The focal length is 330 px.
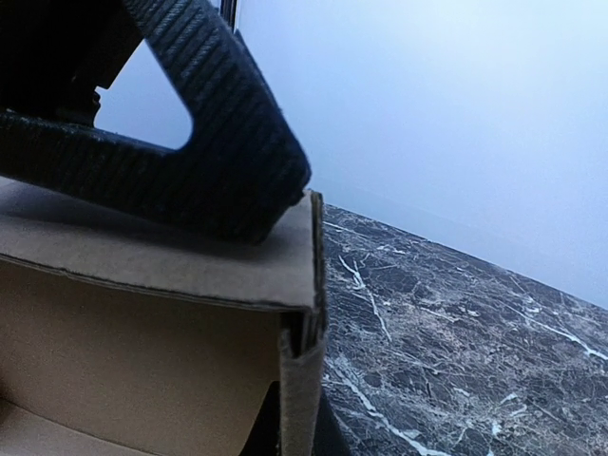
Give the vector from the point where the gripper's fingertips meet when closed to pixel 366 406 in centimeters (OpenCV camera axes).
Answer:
(5.4, 8.4, 12.6)

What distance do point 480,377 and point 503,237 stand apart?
1.011 ft

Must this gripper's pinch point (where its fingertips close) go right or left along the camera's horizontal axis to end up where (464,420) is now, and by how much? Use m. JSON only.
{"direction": "right", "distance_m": 0.133}

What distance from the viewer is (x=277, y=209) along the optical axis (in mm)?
47

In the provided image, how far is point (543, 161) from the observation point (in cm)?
39.9

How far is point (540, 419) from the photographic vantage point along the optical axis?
0.191 m

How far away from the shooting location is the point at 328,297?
1.152 ft

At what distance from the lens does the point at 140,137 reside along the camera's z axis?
66.4cm

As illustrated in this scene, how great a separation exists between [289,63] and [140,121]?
1.172 ft

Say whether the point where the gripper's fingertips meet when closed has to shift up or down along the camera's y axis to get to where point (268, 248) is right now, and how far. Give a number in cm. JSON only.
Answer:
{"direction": "up", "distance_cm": 4.9}

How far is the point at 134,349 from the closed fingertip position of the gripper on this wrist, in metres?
0.086

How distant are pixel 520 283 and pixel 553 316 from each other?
85mm

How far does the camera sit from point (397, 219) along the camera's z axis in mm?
585

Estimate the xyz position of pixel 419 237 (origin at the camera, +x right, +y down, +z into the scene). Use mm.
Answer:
(213, 16, 531)

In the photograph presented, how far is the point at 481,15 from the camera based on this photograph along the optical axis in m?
0.393

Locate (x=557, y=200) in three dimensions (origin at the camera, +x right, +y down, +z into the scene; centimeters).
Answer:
(41.2, -4.4, 39.6)

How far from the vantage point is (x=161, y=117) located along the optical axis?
0.693 meters

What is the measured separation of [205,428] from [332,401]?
112 mm

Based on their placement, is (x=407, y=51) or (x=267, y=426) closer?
(x=267, y=426)

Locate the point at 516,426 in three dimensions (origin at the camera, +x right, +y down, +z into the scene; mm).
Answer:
(181, 161, 189)

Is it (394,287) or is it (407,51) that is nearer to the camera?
(394,287)

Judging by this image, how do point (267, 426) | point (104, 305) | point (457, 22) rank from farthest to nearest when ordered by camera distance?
point (457, 22) → point (104, 305) → point (267, 426)

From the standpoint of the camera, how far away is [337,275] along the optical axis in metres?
0.398

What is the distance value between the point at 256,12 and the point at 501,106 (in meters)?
0.594

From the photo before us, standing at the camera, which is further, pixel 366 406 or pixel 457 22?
pixel 457 22

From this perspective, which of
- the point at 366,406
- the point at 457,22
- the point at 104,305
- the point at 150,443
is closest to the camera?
the point at 104,305
